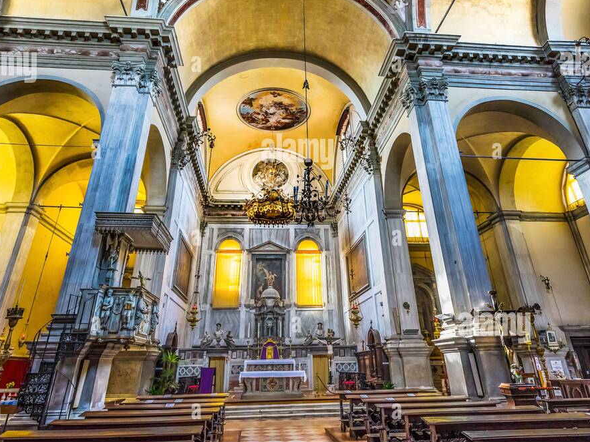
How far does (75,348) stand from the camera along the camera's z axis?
5.44 m

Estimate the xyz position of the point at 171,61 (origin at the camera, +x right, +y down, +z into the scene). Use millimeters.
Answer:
(-2964, -3845, 8475)

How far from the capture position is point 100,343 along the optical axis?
18.5ft

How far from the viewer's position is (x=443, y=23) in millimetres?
8944

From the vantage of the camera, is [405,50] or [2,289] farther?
[2,289]

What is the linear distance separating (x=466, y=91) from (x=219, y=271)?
11890mm

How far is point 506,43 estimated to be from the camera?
8746 mm

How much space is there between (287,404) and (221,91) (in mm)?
11262

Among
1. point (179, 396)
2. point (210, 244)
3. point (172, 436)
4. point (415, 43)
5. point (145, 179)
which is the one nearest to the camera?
point (172, 436)

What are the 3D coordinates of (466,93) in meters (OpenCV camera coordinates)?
(4.03, -3.04, 8.35)

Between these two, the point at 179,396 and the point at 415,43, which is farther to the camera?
the point at 415,43

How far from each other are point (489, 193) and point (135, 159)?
35.5 ft

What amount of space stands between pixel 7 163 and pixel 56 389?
889 cm

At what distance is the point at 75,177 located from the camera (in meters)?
12.7

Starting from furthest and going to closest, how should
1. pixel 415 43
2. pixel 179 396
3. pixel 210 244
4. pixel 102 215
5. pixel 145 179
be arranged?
pixel 210 244, pixel 145 179, pixel 415 43, pixel 179 396, pixel 102 215

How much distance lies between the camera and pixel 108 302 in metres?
5.74

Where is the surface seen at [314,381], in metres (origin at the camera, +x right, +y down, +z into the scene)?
(0.68, 5.53, 13.52)

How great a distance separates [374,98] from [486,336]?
753 centimetres

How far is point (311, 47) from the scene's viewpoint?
12203 mm

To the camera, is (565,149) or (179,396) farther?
(565,149)

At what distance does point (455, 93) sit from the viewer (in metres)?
8.31

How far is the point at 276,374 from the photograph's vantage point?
33.4 feet

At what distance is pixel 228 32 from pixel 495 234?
35.5ft
